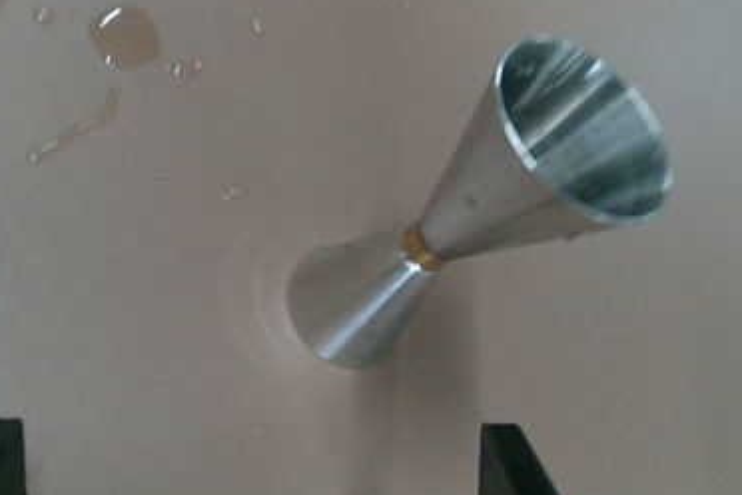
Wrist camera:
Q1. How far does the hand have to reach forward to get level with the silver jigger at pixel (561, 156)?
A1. Looks like 28 mm.

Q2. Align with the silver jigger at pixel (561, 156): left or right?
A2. Right!

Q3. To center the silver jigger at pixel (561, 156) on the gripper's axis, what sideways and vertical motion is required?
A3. Go 73 mm right and 57 mm up.

